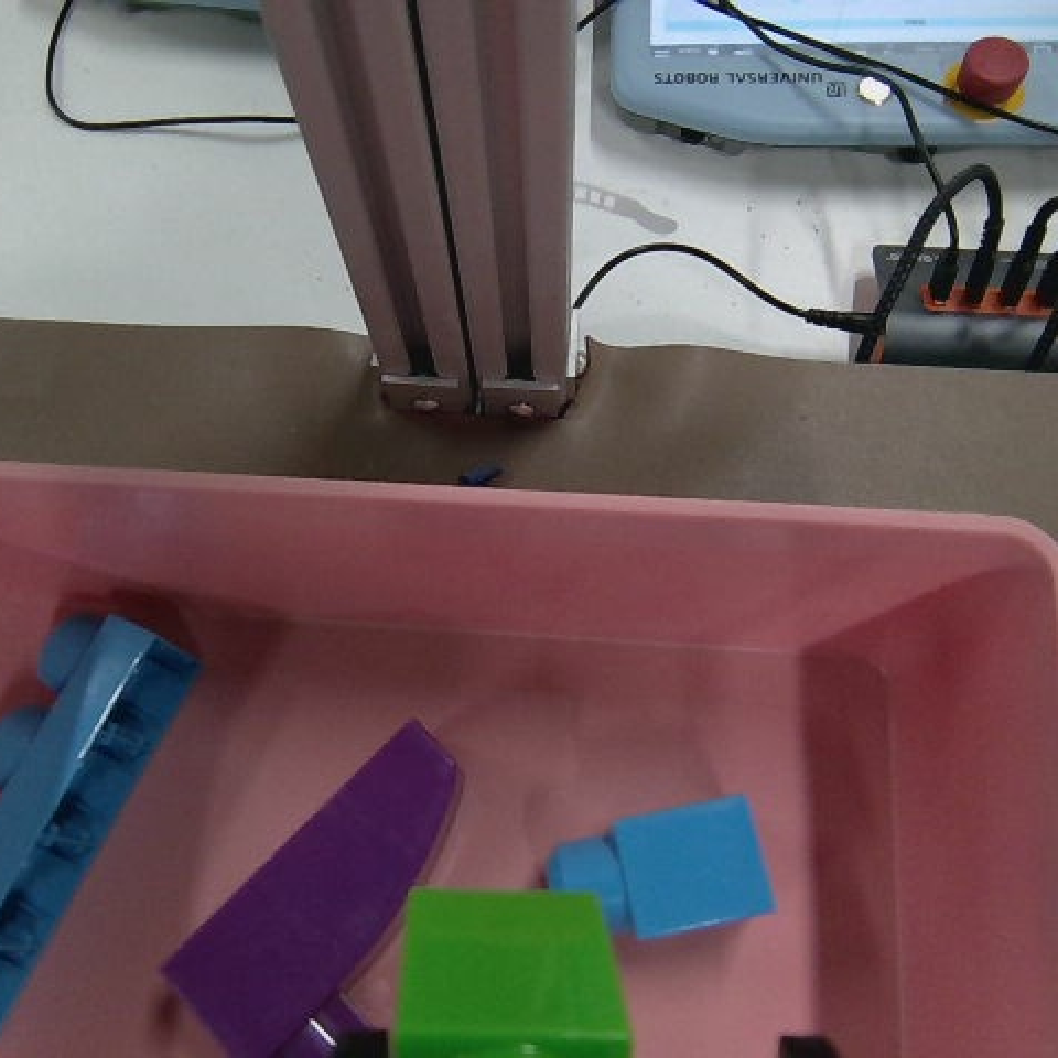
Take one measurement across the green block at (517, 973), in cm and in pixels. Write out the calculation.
Physical span ≈ 3.0 cm
Endpoints: (400, 973), (618, 973)
Span in pixels = 618 - 400 = 218 px
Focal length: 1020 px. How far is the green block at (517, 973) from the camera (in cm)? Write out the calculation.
Depth = focal length · physical span / span in pixels = 1020 · 3.0 / 218 = 14.0 cm
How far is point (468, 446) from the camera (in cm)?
35.5
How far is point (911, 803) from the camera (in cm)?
29.8
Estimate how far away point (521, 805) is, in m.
0.313
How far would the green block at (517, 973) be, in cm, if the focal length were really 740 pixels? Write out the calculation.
Depth = focal length · physical span / span in pixels = 740 · 3.0 / 218 = 10.2 cm
